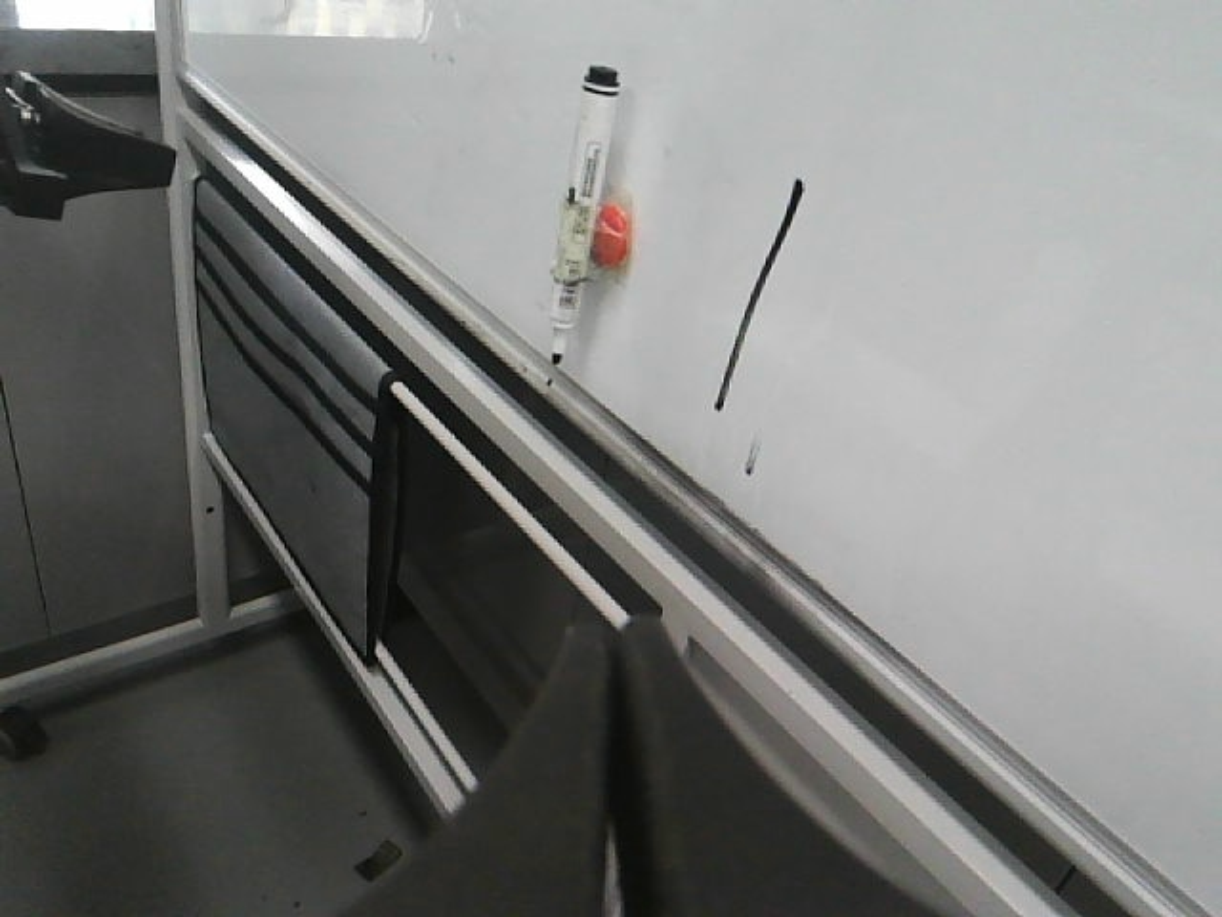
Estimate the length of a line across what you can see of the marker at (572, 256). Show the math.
True span ≈ 13.6 cm
Opposite edges: (555, 364), (604, 68)
Span in pixels = √((604 − 555)² + (364 − 68)²) = 300 px
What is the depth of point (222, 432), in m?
1.014
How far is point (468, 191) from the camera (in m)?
0.514
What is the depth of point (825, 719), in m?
0.386
